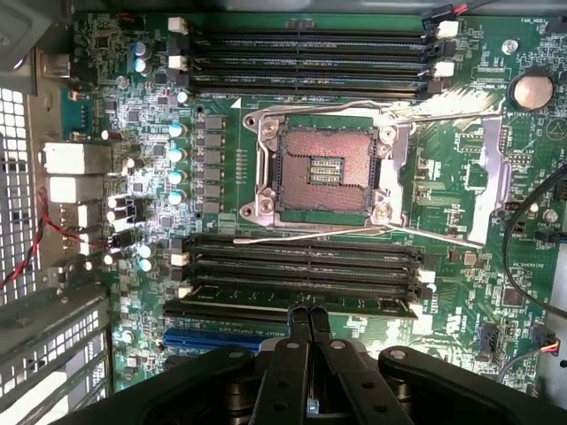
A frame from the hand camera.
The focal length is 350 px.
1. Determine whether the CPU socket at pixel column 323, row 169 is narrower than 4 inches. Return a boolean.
True
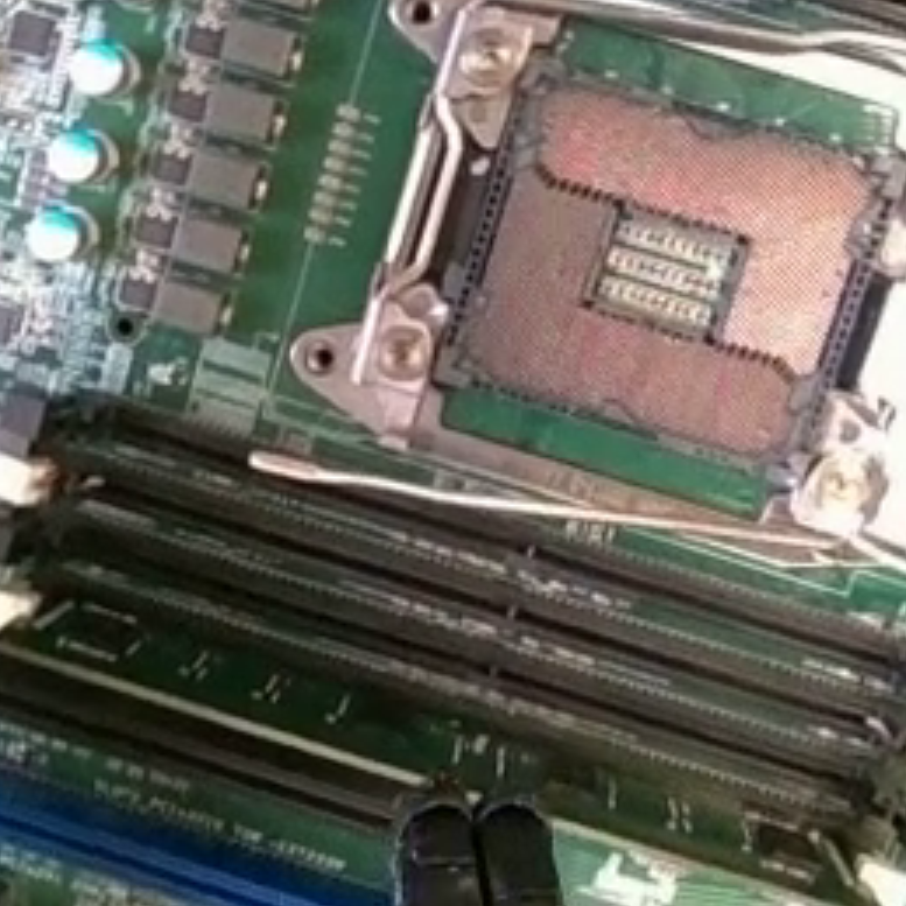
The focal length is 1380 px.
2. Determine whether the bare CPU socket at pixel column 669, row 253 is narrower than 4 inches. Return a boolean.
True
